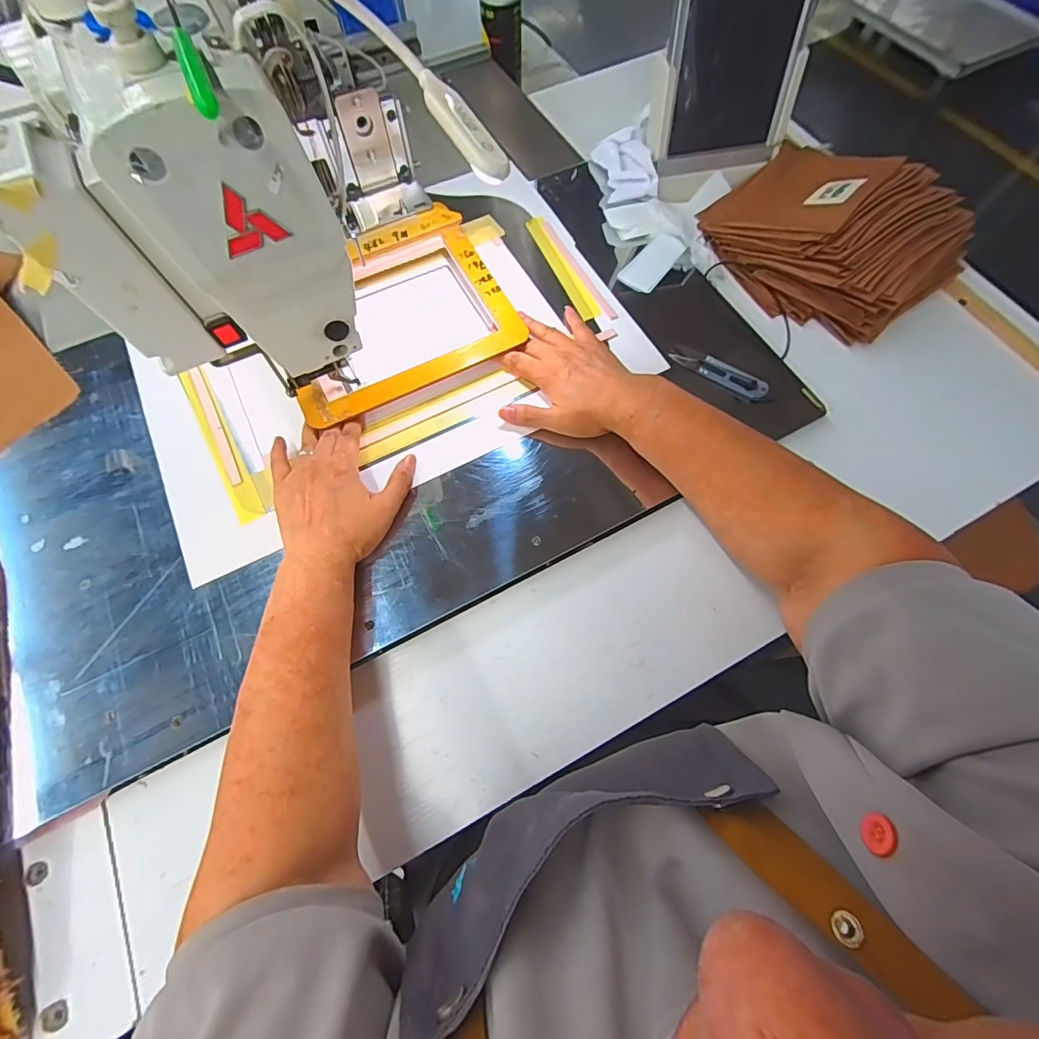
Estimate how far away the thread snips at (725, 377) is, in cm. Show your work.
Opposite edges: (672, 351), (763, 399)
Actual span ≈ 10.8 cm
Span in the image = √((763 - 672)² + (399 - 351)²) = 103 px
Focal length ≈ 440 px
Distance from the camera = focal length · actual span / span in the image = 440 · 10.8 / 103 = 46.1 cm
